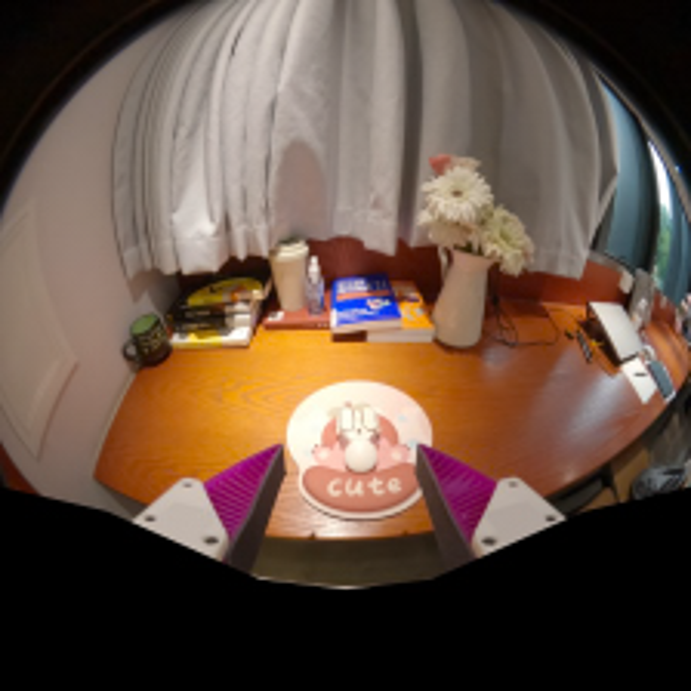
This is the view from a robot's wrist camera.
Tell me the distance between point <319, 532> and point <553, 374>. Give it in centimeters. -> Around 59.1 cm.
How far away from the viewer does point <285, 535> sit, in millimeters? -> Around 285 mm.
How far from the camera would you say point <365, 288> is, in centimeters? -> Around 65.3 cm.
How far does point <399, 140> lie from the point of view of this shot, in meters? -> Around 0.371 m.
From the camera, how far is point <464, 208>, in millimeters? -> Around 341 mm.
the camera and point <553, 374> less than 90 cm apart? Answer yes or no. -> Yes.
